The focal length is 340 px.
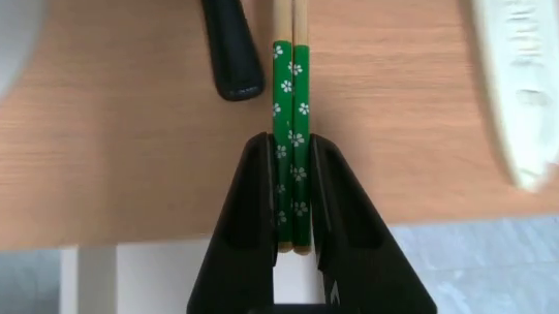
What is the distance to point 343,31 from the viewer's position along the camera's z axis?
0.571 feet

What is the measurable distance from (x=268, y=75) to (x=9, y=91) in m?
0.119

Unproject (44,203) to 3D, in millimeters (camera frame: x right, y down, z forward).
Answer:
(-103, 21, 143)

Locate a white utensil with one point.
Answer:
[520, 72]

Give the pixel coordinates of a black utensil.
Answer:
(225,40)

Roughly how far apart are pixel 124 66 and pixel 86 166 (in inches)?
1.97

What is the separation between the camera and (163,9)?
0.534ft

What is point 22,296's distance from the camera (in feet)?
2.636

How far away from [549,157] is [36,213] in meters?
0.252

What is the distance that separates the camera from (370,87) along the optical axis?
17.2 centimetres

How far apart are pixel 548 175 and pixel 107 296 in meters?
0.526

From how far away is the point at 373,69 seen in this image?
0.568ft

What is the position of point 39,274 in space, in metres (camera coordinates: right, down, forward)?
(-0.601, 0.294, 0.812)

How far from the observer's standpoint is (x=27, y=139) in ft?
0.477

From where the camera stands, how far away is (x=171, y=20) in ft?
0.533

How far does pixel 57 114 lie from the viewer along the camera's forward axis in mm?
149
